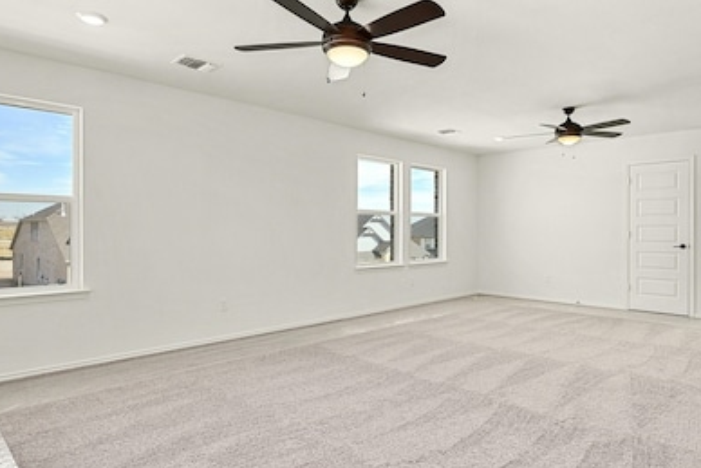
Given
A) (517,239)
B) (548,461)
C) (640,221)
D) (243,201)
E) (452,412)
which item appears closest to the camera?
(548,461)

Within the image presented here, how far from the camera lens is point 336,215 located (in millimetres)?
6635

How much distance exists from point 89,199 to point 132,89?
112cm

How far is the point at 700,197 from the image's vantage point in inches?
251

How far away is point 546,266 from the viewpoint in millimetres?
8022

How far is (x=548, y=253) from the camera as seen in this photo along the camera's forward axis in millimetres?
8000

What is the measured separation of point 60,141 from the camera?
449 centimetres

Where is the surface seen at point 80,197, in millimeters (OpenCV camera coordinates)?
(-2338, -312, 4489)

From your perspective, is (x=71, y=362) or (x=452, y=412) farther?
(x=71, y=362)

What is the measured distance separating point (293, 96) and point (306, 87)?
389 millimetres

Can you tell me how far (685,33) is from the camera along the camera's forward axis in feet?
11.0

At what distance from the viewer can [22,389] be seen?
3.90 meters

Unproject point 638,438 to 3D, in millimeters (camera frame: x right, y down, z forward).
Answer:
(1641, 1159, 2662)

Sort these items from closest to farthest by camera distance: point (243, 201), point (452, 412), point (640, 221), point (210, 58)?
point (452, 412), point (210, 58), point (243, 201), point (640, 221)

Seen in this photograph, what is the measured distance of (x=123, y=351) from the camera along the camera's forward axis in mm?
4742

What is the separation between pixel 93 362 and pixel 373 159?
4347 millimetres

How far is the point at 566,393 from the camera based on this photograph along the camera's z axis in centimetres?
344

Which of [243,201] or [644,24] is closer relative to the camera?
[644,24]

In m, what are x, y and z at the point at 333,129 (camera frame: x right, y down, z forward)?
(-0.20, -1.39, 6.59)

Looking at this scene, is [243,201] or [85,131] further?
[243,201]

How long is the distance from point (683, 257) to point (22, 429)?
24.6ft

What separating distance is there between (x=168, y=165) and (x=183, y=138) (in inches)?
12.8

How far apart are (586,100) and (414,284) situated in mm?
3789
